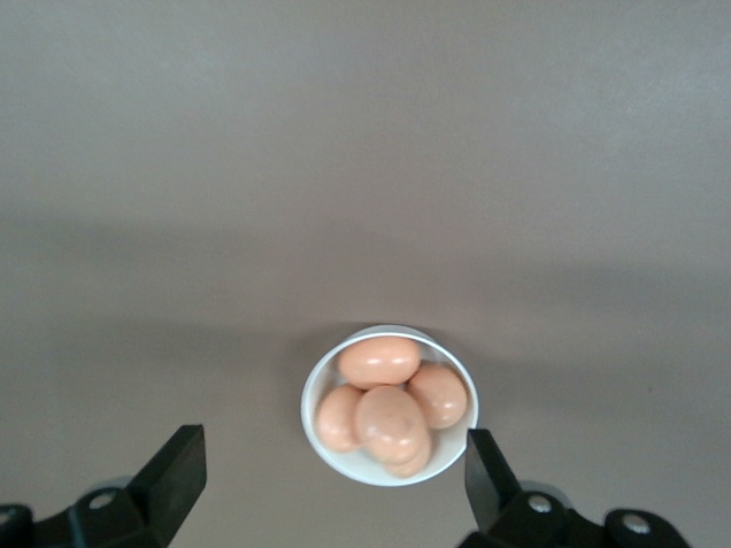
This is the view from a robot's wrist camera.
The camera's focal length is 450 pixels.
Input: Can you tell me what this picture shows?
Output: A white bowl holding several brown eggs sits on a plain greyish surface, with black gripper fingers at the bottom edge of the view.
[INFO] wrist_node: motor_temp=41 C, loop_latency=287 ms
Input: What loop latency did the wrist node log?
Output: 287 ms
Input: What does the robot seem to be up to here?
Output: Possibly reaching for a bowl of eggs
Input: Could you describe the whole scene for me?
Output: The camera looks down at a plain, greyish surface with soft shadows across it. A round white bowl with several brown eggs piled inside sits below the middle of the view. Two black gripper fingers with visible screws come in from the bottom corners.
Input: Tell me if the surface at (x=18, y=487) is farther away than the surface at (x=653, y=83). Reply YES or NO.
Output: YES
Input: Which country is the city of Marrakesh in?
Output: Morocco
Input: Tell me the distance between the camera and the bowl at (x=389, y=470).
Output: Approx. 30.6 cm
